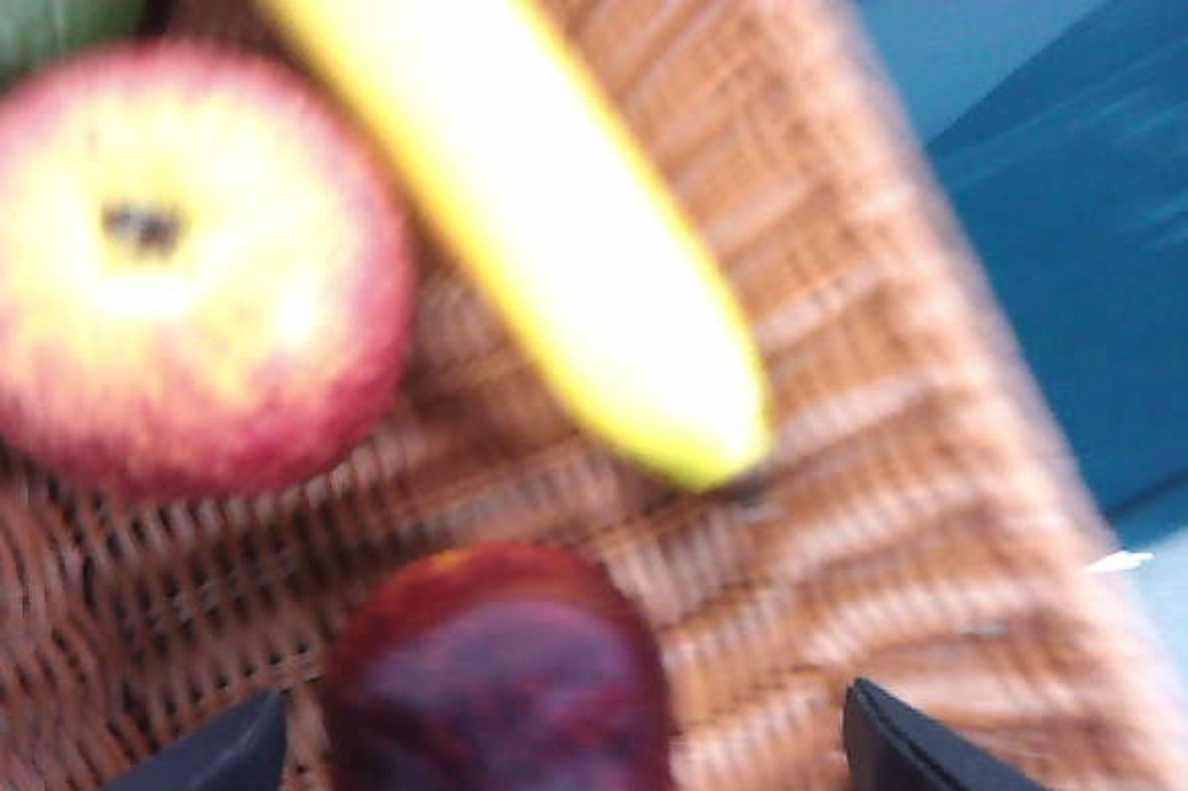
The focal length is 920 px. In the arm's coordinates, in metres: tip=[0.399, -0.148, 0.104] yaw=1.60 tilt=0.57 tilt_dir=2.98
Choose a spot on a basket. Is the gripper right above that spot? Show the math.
Basket: pixel (879, 511)
Where the gripper would land: (572, 710)
Gap right in the image ~ 0.062 m
Gap up in the image ~ 0.034 m
Image right, in the arm's axes = (cos(yaw), sin(yaw)) = (cos(1.60), sin(1.60)) = (-0.029, 1.000)
Image up, in the arm's axes = (-sin(yaw), cos(yaw)) = (-1.000, -0.029)
Move = gap right * image right + gap up * image up = 0.062 * (-0.029, 1.000) + 0.034 * (-1.000, -0.029) = (-0.036, 0.061) m
Target = tip + move = (0.399, -0.148) + (-0.036, 0.061) = (0.363, -0.087) m
Distance to move = sqrt((-0.036)**2 + 0.061**2) = 0.071 m
Lined up (within 0.02 m)? 0.071 >= 0.02, so no
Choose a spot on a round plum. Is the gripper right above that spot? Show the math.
Round plum: pixel (497, 737)
Where the gripper would land: (572, 710)
Gap right in the image ~ -0.010 m
Gap up in the image ~ -0.004 m
Image right, in the arm's axes = (cos(yaw), sin(yaw)) = (cos(1.60), sin(1.60)) = (-0.029, 1.000)
Image up, in the arm's axes = (-sin(yaw), cos(yaw)) = (-1.000, -0.029)
Move = gap right * image right + gap up * image up = -0.010 * (-0.029, 1.000) + (-0.004) * (-1.000, -0.029) = (0.004, -0.010) m
Target = tip + move = (0.399, -0.148) + (0.004, -0.010) = (0.403, -0.158) m
Distance to move = sqrt(0.004**2 + (-0.010)**2) = 0.011 m
Lined up (within 0.02 m)? 0.011 < 0.02, so yes
